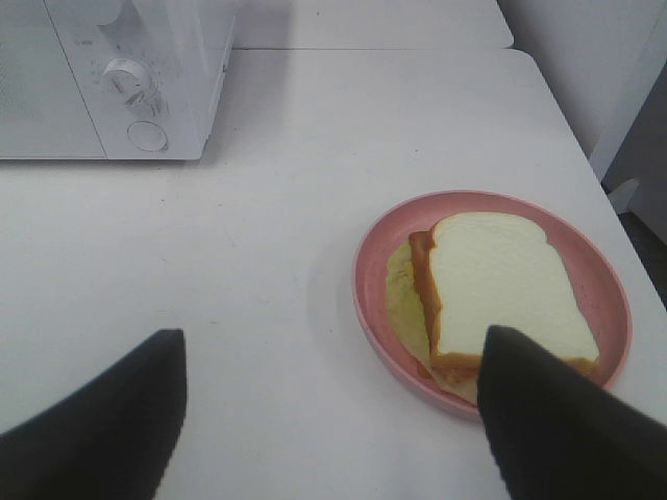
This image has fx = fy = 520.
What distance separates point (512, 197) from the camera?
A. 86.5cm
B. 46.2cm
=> B. 46.2cm
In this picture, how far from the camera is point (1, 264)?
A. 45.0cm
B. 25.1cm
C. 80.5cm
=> A. 45.0cm
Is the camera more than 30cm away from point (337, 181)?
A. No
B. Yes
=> B. Yes
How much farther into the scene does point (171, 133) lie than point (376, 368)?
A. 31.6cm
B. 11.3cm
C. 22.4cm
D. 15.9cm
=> B. 11.3cm
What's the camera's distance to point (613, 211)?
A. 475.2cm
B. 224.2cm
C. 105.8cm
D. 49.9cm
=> D. 49.9cm
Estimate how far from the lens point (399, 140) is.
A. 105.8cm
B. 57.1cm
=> B. 57.1cm
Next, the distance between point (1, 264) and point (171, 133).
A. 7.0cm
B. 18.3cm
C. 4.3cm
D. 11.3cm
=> B. 18.3cm
